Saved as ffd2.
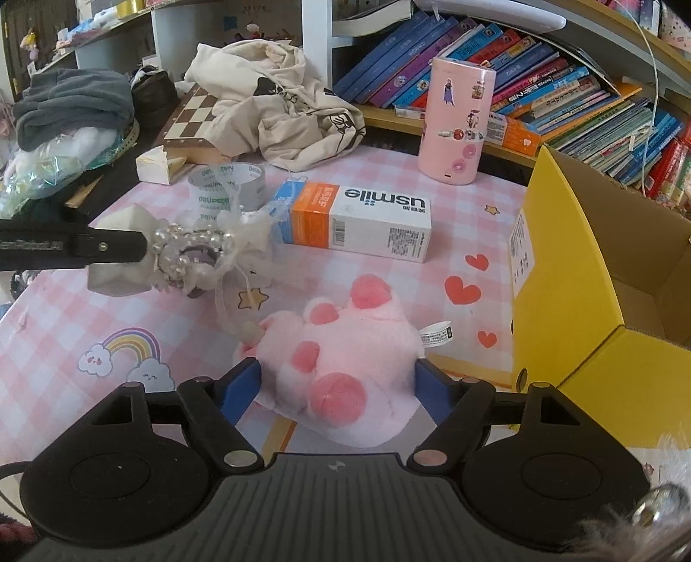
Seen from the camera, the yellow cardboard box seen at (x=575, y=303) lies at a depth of 14.0 centimeters.
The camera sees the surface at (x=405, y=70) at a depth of 43.5 centimeters.
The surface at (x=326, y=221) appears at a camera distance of 27.9 centimeters.
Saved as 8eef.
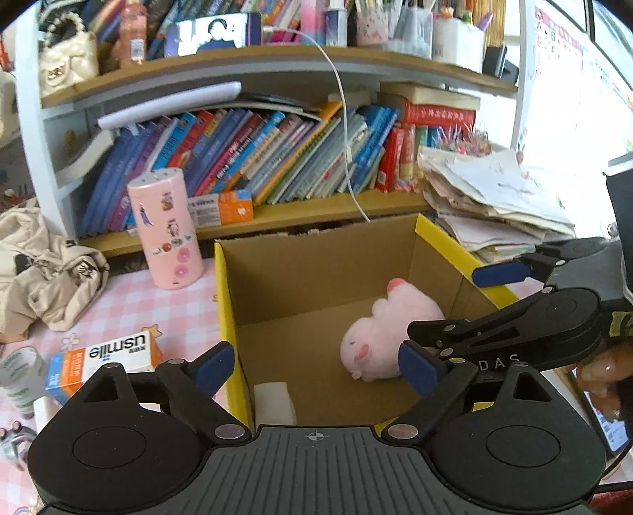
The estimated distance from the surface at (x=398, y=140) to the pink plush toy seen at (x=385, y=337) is 43.9 centimeters.
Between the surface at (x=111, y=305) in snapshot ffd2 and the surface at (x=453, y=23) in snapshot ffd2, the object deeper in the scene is the surface at (x=453, y=23) in snapshot ffd2.
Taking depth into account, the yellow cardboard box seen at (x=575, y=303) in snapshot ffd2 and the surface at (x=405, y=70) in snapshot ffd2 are 47.0 centimeters apart.
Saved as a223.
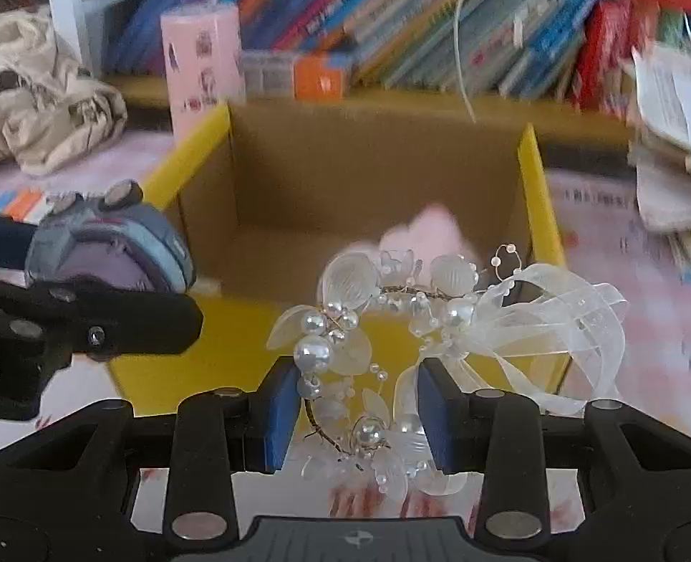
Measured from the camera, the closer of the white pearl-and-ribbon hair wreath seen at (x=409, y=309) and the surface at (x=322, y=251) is the white pearl-and-ribbon hair wreath seen at (x=409, y=309).
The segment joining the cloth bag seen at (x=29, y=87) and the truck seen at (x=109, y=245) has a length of 54.5 centimeters.
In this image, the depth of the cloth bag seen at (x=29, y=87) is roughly 53.9 centimeters.
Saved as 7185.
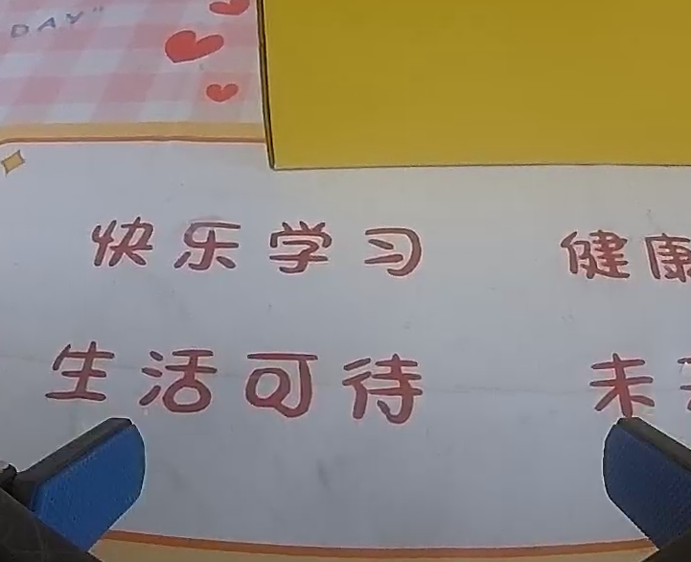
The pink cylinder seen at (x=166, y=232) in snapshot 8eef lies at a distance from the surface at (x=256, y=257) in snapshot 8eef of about 15.2 centimeters.
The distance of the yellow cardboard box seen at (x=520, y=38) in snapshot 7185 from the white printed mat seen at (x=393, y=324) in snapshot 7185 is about 12.3 centimeters.
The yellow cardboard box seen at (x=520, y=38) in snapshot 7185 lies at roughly 26.8 centimeters from the camera.
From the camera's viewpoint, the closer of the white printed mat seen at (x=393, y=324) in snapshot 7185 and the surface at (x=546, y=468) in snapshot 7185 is the surface at (x=546, y=468) in snapshot 7185.
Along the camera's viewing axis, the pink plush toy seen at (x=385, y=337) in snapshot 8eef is 26.2 centimeters out.
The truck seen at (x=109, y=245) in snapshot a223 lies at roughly 15.1 centimeters from the camera.
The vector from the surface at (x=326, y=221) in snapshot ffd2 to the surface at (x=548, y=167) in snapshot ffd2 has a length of 20.2 centimeters.
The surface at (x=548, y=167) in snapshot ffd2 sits 21.1 centimeters from the camera.
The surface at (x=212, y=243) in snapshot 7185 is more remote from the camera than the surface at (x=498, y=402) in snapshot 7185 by 4.4 centimeters.
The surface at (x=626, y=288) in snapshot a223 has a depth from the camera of 40.5 centimeters.
